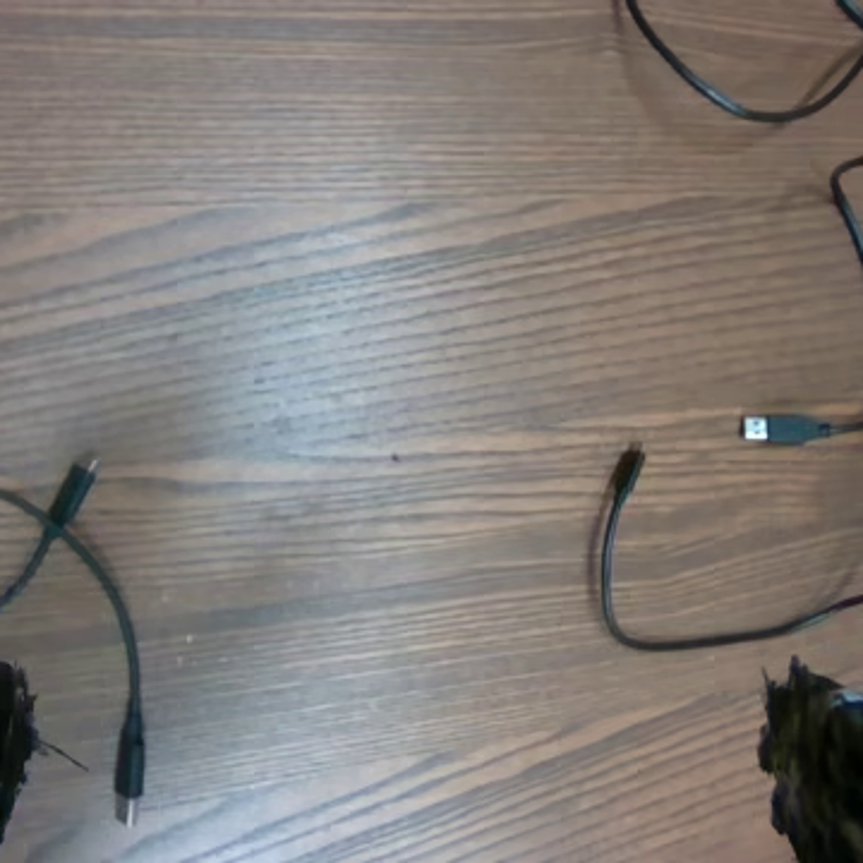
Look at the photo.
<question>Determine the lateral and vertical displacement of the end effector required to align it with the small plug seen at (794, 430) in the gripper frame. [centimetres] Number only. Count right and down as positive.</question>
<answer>22.5, 12.6</answer>
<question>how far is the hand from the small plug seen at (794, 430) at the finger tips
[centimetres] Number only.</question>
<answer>42.6</answer>
